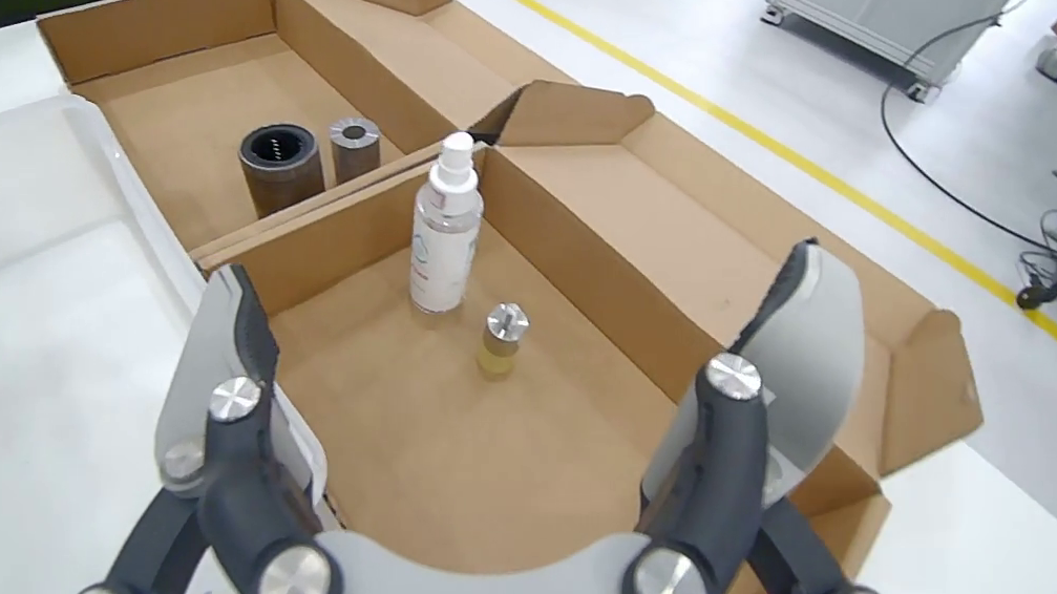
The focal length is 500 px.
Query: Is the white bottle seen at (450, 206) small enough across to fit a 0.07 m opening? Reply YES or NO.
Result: YES
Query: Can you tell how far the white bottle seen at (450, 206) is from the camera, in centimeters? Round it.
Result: ~28 cm
